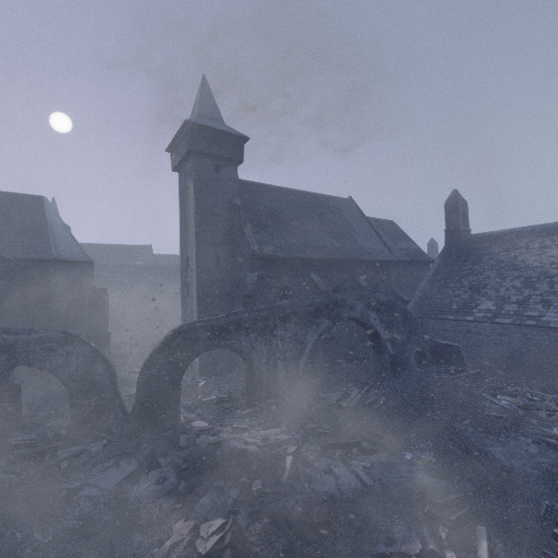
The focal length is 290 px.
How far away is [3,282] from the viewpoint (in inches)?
669

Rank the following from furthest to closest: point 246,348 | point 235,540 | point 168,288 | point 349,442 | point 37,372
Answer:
point 168,288 → point 37,372 → point 246,348 → point 349,442 → point 235,540

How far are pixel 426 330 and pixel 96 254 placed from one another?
48201 mm

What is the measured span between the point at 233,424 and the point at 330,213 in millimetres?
18028

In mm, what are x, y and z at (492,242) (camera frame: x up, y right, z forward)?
(2809, 16216, 22569)

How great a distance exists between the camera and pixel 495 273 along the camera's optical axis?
66.5 feet

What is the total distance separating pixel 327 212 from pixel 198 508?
21312mm

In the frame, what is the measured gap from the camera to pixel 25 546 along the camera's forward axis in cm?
618

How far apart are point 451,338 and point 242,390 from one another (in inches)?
577

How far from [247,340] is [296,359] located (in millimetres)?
2703

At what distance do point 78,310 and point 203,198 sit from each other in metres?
11.9

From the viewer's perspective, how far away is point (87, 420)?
34.3ft

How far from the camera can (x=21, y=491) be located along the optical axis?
758 centimetres

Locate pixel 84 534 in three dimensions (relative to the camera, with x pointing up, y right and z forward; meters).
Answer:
(-5.37, -4.10, 6.28)

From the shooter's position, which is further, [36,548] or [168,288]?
[168,288]

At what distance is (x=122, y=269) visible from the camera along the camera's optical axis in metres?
38.3

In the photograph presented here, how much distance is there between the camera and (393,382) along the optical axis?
14.9 meters

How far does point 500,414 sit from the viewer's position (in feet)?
37.7

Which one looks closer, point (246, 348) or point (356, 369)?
point (246, 348)

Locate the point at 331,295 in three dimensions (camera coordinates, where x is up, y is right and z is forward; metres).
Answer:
(-0.79, 2.63, 14.96)

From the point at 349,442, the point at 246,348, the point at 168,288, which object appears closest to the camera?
the point at 349,442

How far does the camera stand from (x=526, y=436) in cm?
995
